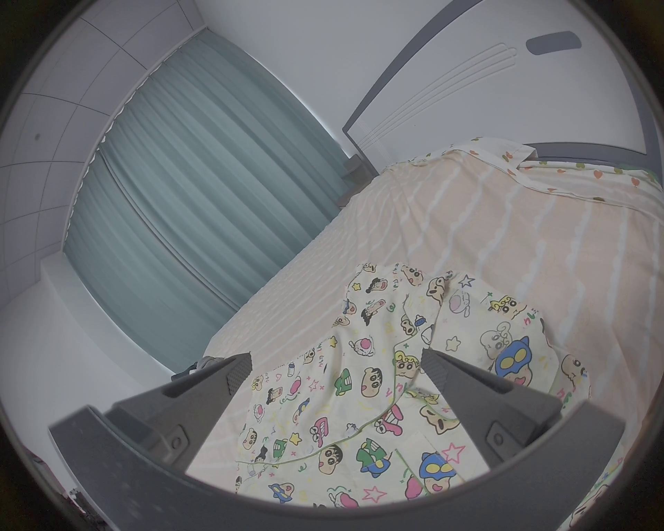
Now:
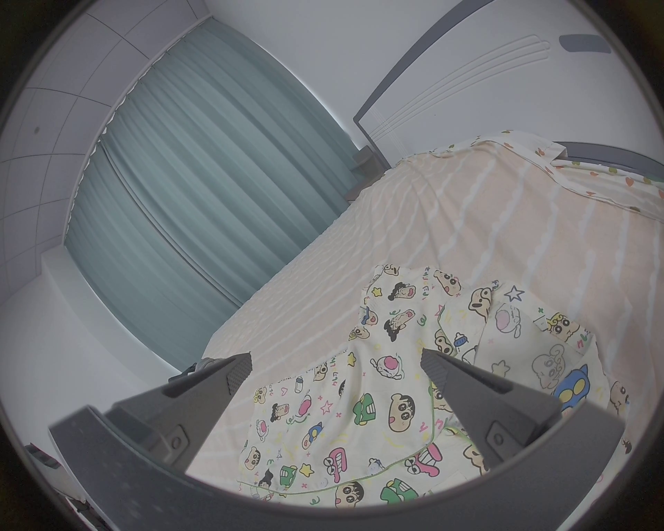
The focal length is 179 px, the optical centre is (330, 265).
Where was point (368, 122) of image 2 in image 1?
[356, 132]
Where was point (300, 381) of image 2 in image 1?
[292, 366]
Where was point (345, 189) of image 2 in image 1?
[337, 195]
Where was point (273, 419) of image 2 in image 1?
[268, 402]
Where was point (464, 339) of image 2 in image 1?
[423, 320]
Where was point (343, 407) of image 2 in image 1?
[326, 381]
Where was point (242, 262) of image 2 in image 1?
[239, 267]
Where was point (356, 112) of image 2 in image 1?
[344, 122]
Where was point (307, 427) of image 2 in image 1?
[297, 403]
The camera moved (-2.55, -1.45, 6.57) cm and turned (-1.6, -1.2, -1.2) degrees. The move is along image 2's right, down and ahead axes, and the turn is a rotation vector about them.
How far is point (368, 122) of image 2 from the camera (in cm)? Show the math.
Same point in image 1: (356, 132)
Lens distortion: too large to triangulate
Depth ≈ 89.9 cm
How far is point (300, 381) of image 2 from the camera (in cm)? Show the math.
Same point in image 1: (292, 366)
Lens distortion: too large to triangulate
Depth ≈ 34.1 cm
